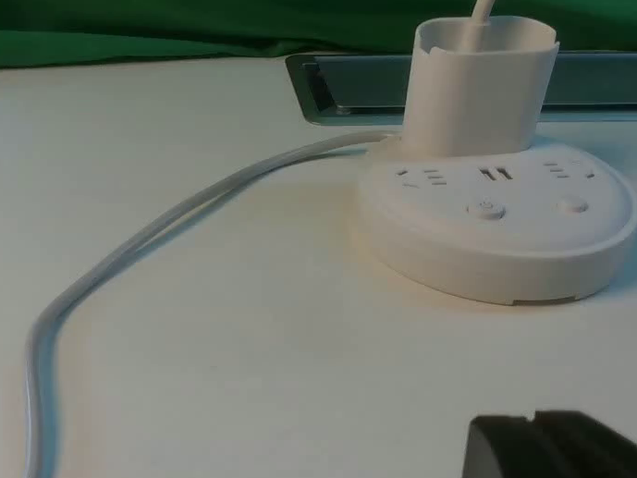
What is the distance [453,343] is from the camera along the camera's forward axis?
0.361 m

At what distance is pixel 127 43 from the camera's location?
1.794 ft

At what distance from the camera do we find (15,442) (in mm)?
293

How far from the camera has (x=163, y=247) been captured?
0.396 m

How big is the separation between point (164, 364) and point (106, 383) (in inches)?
0.97

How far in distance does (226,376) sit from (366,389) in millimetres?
56

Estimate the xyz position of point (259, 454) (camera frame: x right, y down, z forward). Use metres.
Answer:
(-0.021, 0.079, 0.302)

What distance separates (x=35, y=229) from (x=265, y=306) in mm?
123

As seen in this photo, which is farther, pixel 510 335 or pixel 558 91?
pixel 558 91

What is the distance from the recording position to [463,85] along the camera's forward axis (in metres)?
0.399

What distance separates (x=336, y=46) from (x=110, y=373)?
1.080 feet

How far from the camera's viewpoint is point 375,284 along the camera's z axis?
38.8cm

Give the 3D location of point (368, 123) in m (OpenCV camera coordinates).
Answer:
(0.029, -0.069, 0.513)

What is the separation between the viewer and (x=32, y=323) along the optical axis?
1.127 ft

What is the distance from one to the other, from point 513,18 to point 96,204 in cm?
22.3

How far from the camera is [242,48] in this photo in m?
0.570

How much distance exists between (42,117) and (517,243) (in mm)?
283

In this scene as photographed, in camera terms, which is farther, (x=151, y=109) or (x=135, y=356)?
(x=151, y=109)

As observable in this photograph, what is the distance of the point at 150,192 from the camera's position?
43.1 cm

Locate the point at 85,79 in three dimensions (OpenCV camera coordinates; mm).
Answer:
(-150, -104, 531)

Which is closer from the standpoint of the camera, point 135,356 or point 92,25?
point 135,356
